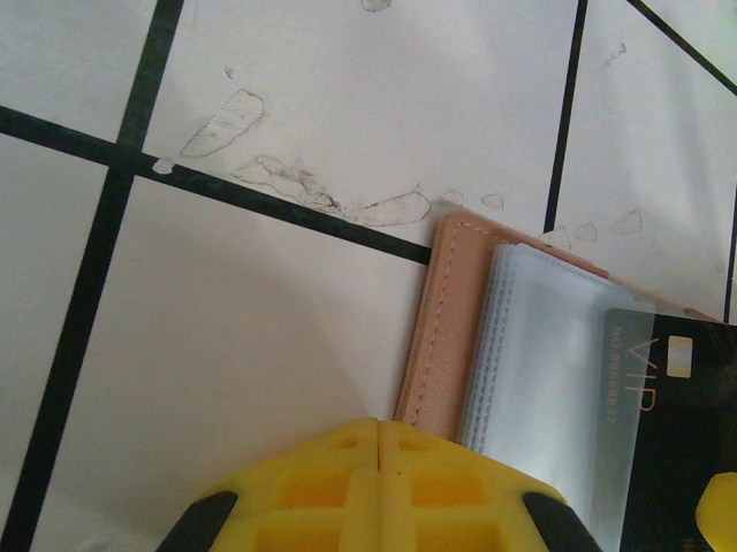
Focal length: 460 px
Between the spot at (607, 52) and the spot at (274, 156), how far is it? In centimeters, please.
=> 11
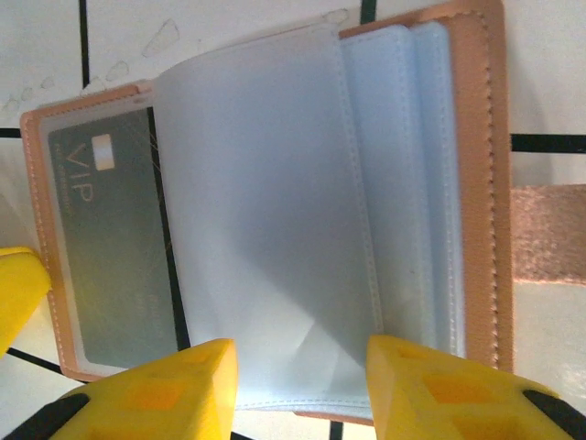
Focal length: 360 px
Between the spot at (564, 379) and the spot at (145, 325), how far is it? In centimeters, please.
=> 12
